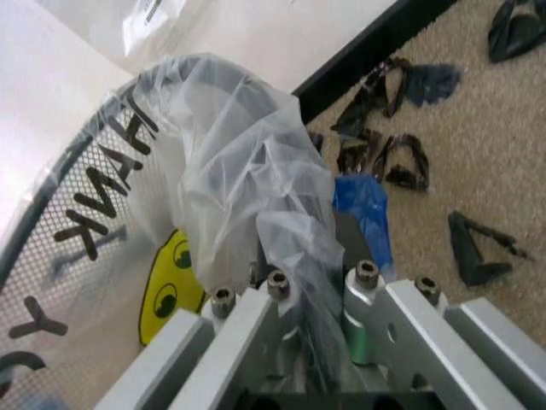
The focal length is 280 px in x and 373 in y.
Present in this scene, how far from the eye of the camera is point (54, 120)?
1.239 feet

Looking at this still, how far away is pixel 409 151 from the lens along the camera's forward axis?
1.080ft

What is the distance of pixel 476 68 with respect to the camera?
310mm

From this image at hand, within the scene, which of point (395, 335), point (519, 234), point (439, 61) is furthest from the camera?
point (439, 61)

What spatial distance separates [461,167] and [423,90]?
0.294 feet

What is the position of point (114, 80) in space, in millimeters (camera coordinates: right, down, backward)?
(-199, -121, -352)

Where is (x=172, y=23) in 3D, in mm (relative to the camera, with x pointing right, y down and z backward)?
(-108, -152, -305)

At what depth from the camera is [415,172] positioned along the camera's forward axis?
1.046 feet

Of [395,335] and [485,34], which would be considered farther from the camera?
[485,34]

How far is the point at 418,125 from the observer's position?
1.088 feet

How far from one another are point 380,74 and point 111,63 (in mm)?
349

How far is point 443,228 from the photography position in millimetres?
287

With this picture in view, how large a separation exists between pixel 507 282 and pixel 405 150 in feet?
0.469

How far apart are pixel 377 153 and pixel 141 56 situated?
0.295m

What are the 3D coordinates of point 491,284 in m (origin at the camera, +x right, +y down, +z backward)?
(0.203, 0.053, -0.250)

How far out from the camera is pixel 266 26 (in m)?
0.338

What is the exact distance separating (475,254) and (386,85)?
192 millimetres

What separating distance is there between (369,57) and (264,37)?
146mm

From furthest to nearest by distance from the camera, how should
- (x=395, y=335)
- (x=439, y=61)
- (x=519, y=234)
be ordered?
(x=439, y=61) > (x=519, y=234) > (x=395, y=335)

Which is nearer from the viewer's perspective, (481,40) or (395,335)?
(395,335)

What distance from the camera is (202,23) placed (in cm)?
32.2

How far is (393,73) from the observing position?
1.196 feet
